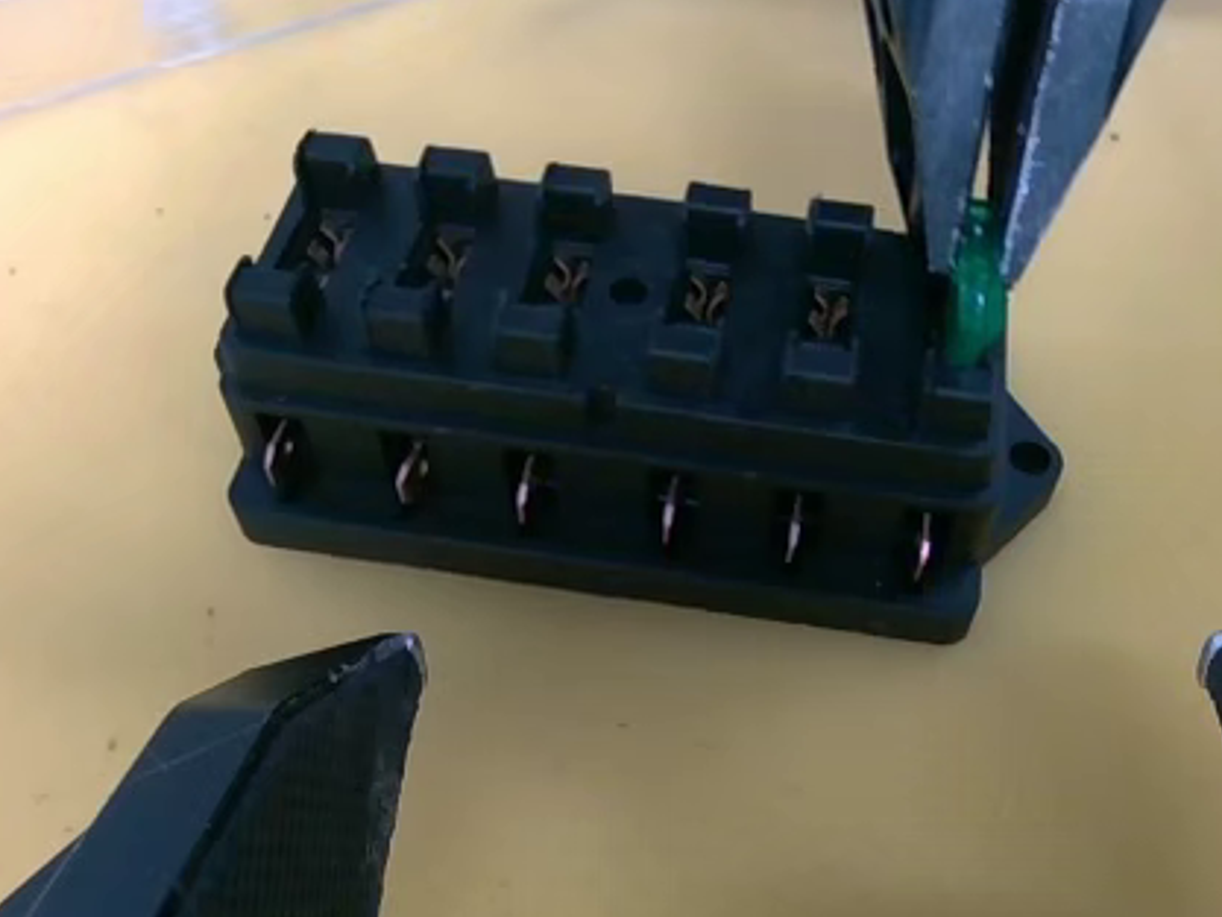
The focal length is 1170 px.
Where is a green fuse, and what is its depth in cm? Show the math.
Location: (977, 314)
Opposite edges: (977, 200), (977, 361)
Size in pixels = 361 − 200 = 161 px
True size ≈ 1.7 cm
Distance from the camera = focal length × true size / size in pixels = 1170 × 1.7 / 161 = 12.4 cm
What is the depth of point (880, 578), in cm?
13.4
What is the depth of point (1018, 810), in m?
0.123
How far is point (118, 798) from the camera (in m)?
0.067
